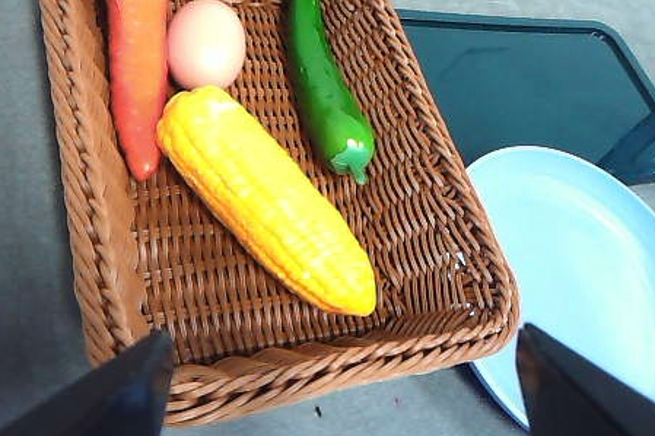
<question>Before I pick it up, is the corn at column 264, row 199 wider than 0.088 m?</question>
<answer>no</answer>
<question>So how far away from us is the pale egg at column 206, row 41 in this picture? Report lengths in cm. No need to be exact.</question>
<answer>Looks like 35 cm.</answer>
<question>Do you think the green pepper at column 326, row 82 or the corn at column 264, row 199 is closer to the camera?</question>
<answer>Looks like the corn.</answer>
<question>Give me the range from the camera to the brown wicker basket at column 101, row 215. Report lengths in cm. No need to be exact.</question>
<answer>Looks like 26 cm.</answer>
